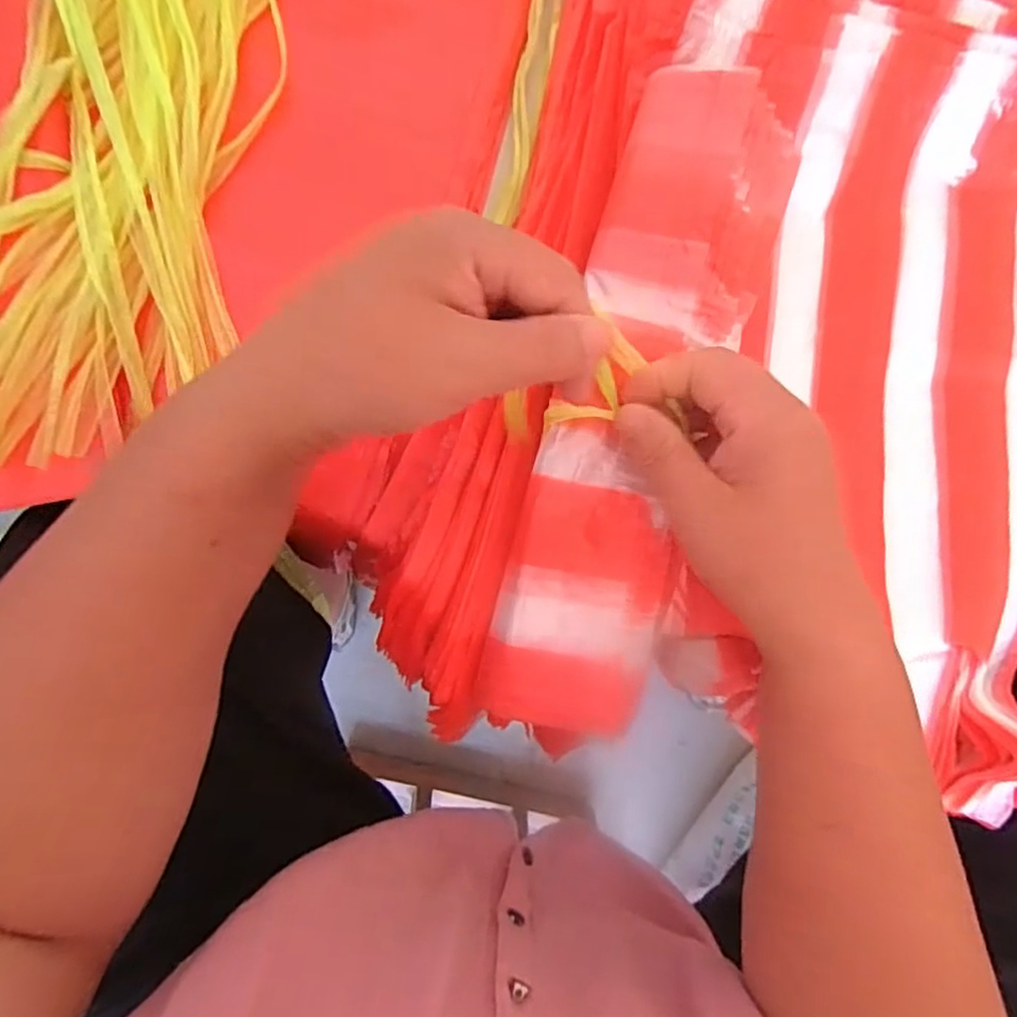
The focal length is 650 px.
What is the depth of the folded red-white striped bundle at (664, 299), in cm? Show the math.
Opposite edges: (735, 67), (540, 729)
Real size ≈ 33.1 cm
Apparent size = √((735 − 540)² + (729 − 67)²) = 690 px
Distance from the camera = focal length × real size / apparent size = 650 × 33.1 / 690 = 31.2 cm
